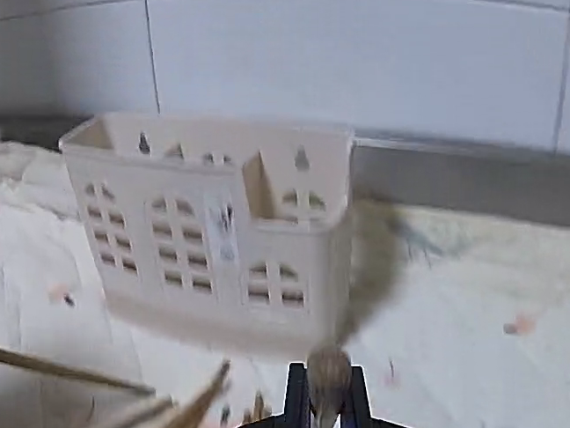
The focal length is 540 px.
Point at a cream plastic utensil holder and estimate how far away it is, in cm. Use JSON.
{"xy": [214, 227], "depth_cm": 31.5}
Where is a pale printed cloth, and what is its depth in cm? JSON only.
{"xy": [540, 351], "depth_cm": 35.8}
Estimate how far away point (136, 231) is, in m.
0.34
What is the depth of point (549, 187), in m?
0.37
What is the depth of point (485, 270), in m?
0.40
